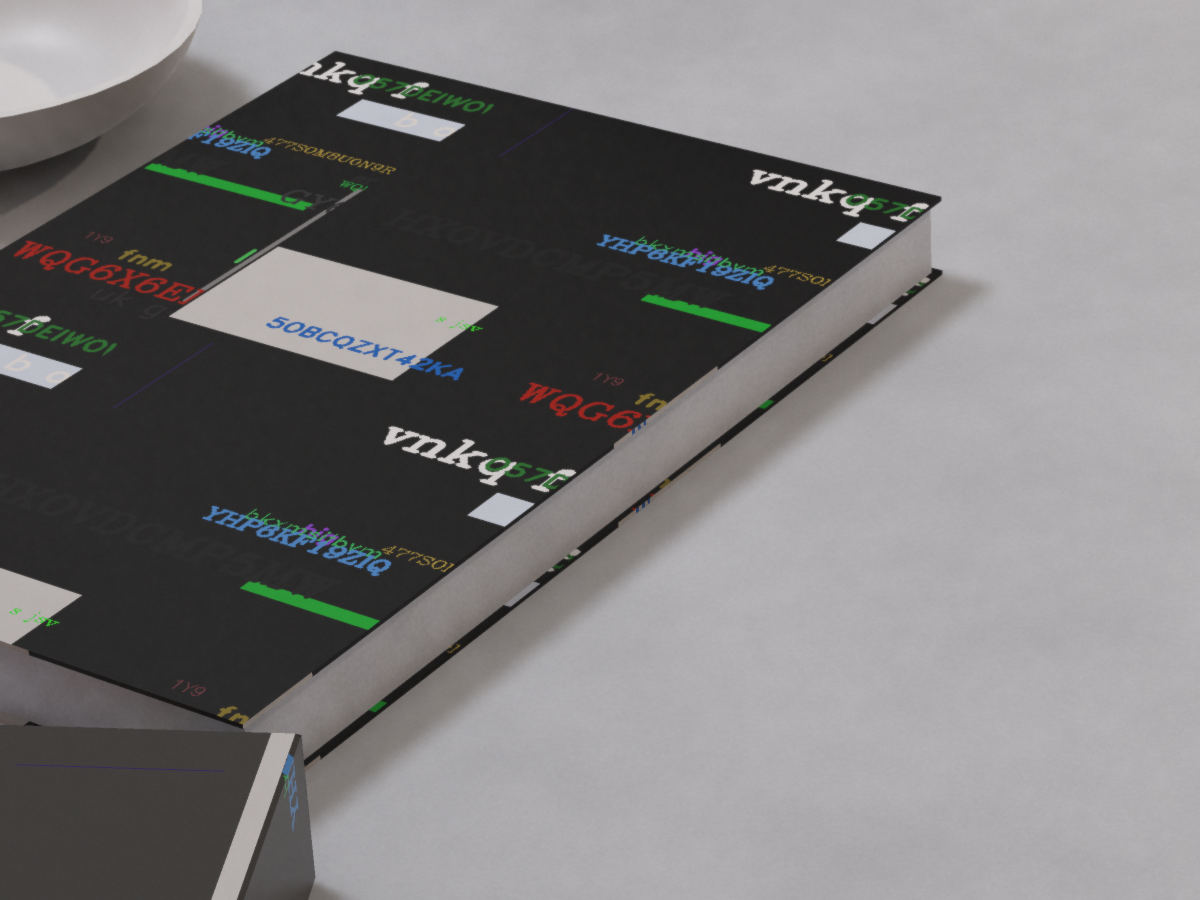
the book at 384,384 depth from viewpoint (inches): 34
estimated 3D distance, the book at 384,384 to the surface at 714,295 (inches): 3
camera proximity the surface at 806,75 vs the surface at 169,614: surface at 169,614
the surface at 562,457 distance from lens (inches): 33
